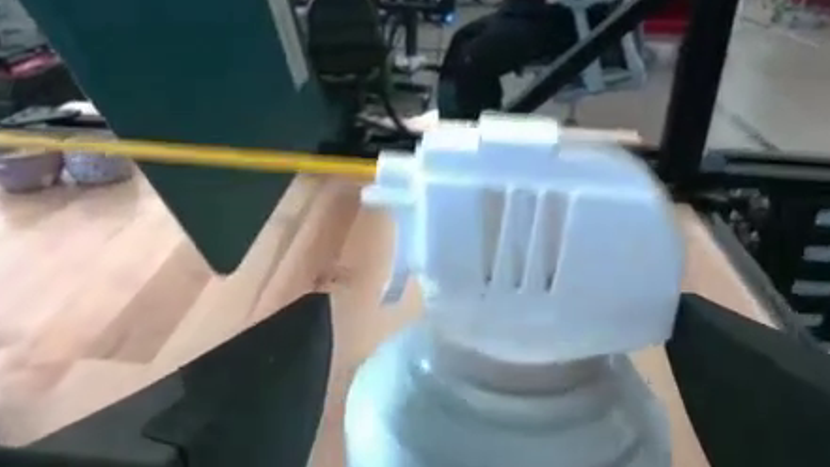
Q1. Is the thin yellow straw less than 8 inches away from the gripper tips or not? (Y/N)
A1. Y.

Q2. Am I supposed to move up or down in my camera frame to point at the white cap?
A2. Up.

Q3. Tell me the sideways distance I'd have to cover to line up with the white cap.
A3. Right by 0.2 inches.

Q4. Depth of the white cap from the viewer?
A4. 3.9 inches.

